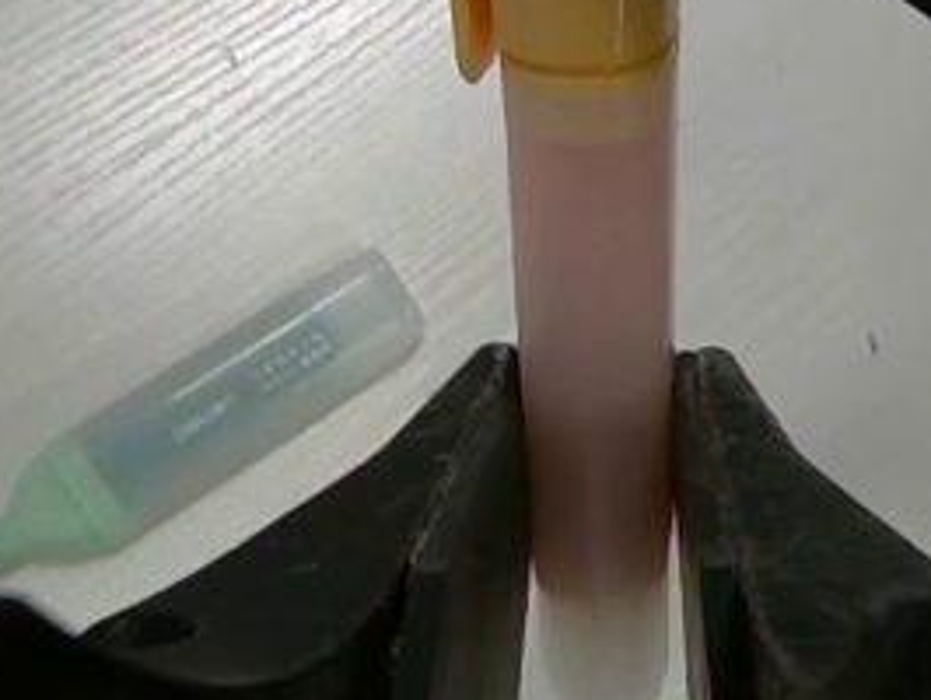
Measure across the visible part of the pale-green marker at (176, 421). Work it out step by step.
Real span ~ 2.5 cm
Endpoints: (152, 382), (216, 486)
Span in the image = sqrt((216 - 152)**2 + (486 - 382)**2) = 122 px
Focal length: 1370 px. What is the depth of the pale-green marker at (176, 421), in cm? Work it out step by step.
Distance = focal length * real span / span in the image = 1370 * 2.5 / 122 = 28.1 cm
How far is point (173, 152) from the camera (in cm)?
29.9
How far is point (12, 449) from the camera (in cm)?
27.9
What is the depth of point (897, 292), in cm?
33.9
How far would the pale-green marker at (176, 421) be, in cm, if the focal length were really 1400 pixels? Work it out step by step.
Distance = focal length * real span / span in the image = 1400 * 2.5 / 122 = 28.7 cm
